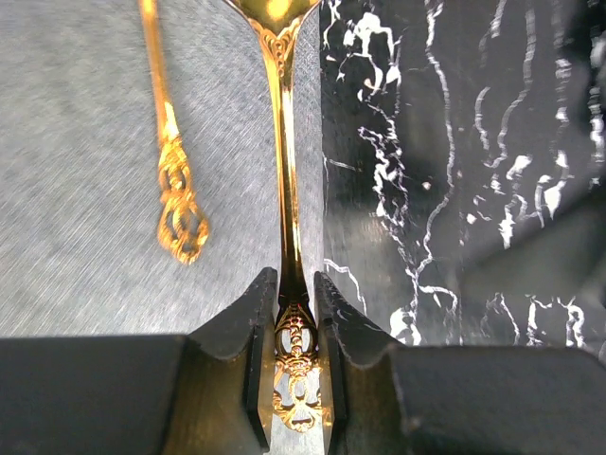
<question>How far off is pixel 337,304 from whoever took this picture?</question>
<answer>~10.6 centimeters.</answer>
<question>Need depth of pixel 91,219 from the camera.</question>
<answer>~18.1 centimeters.</answer>
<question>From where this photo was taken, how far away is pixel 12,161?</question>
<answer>~16.4 centimeters.</answer>
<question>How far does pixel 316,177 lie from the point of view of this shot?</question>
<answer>~20.4 centimeters.</answer>
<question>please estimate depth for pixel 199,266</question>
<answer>~20.5 centimeters.</answer>
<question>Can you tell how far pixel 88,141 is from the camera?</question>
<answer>~17.2 centimeters.</answer>
